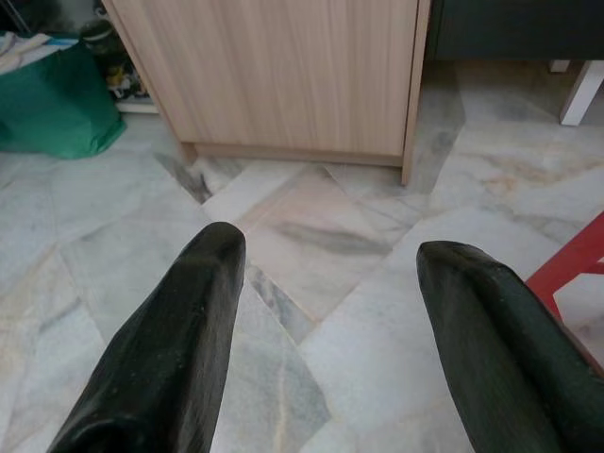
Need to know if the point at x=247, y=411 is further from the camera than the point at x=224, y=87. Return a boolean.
False

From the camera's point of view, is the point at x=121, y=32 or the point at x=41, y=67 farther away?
point at x=41, y=67

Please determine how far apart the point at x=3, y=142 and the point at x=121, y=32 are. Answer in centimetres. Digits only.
63.2

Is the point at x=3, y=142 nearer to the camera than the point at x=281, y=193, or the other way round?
point at x=281, y=193

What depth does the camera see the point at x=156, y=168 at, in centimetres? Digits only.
101.5

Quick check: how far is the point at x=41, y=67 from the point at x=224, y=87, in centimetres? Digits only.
49.4

